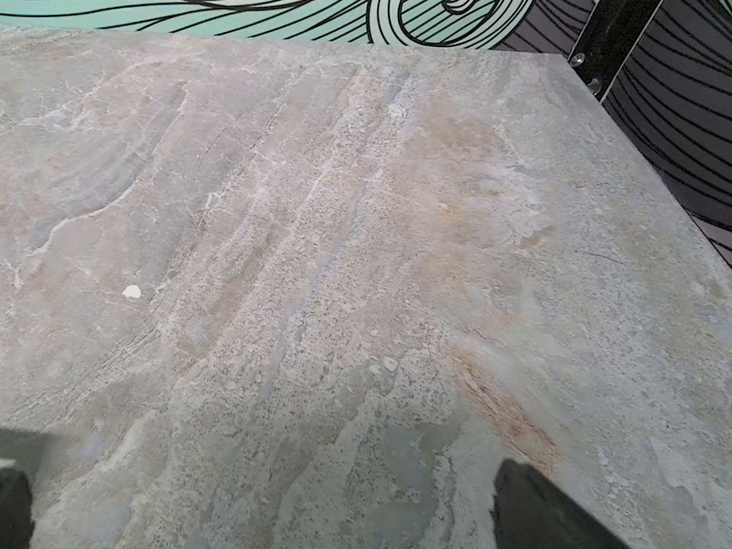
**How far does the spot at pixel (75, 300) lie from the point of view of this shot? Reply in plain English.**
Roughly 193 mm.

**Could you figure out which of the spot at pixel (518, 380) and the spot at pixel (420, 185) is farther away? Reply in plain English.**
Farther: the spot at pixel (420, 185)

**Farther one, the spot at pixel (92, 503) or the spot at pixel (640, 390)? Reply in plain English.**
It's the spot at pixel (640, 390).

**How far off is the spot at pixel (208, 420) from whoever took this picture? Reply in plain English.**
Depth: 182 mm.

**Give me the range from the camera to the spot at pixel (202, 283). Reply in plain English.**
That's 217 mm.

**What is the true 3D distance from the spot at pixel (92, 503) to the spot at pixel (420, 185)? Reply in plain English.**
Around 224 mm.

